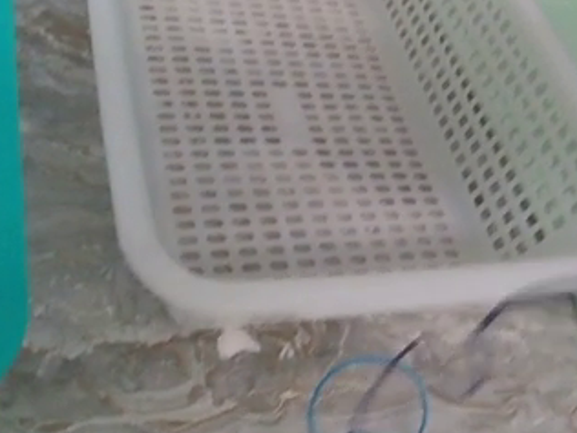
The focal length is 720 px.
For the surface at (37, 0) and the surface at (398, 384), which is farther from the camera?
surface at (37, 0)
Work out which of the surface at (238, 285) and the surface at (492, 92) is closer to the camera.
surface at (238, 285)
Quick one: the surface at (296, 296) or the surface at (92, 99), which is farther out from the camera?
surface at (92, 99)
